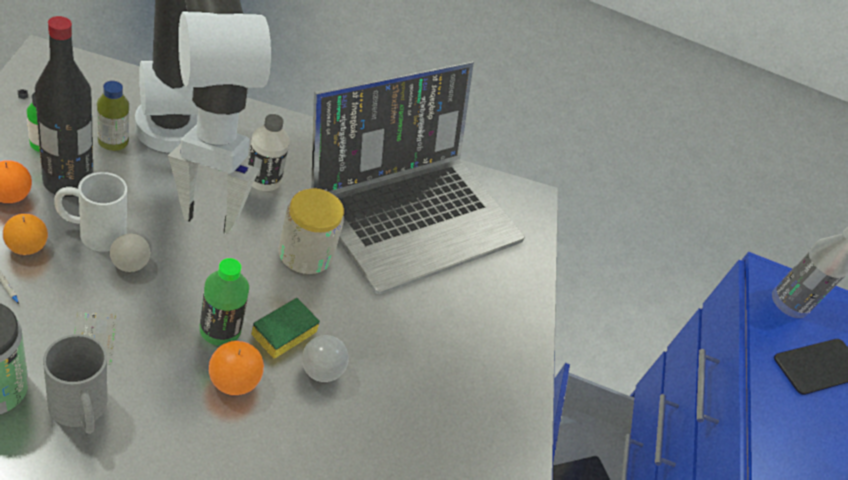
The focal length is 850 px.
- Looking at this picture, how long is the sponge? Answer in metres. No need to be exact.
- about 0.1 metres
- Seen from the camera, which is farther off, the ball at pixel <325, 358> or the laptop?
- the laptop
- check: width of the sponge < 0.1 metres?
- yes
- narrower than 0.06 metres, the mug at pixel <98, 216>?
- no
